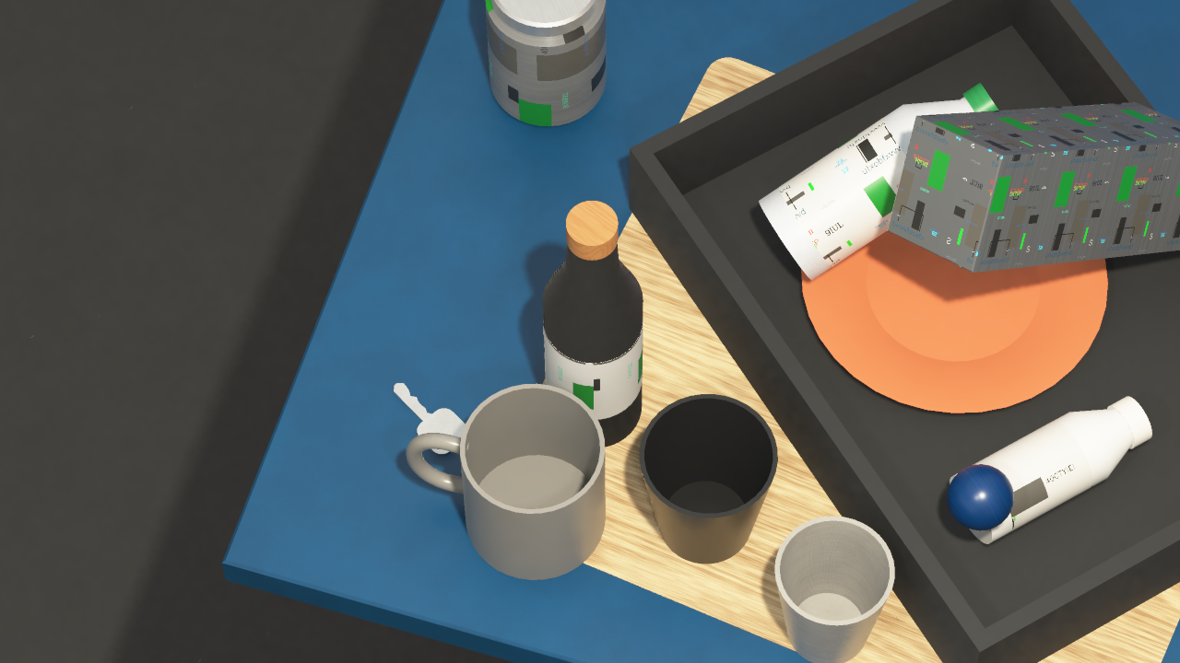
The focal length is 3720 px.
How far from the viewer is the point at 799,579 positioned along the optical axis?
7.360 ft

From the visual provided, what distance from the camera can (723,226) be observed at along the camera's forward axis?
94.22 inches

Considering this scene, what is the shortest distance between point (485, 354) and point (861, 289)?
0.797 ft

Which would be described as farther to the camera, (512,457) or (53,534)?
(53,534)

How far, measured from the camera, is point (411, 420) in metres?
2.333

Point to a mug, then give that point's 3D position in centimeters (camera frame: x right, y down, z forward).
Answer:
(526, 480), at (-3.9, 9.2, 230.7)

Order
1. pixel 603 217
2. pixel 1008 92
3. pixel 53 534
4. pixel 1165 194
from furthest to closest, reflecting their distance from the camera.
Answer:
1. pixel 53 534
2. pixel 1008 92
3. pixel 1165 194
4. pixel 603 217

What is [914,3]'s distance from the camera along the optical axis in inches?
94.00

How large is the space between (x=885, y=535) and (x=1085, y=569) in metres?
0.135

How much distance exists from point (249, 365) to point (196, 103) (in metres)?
0.290

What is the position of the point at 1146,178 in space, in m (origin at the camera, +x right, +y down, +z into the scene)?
(0.339, -0.094, 2.266)

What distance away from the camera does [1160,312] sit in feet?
7.748

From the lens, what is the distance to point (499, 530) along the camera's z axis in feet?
7.314

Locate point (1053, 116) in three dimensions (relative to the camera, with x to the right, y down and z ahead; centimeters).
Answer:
(28.3, -13.2, 227.0)

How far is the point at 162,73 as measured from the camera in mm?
3571

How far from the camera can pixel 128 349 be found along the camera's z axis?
3430 millimetres

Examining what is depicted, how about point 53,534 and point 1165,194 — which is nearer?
point 1165,194

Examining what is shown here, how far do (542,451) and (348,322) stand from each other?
158 mm
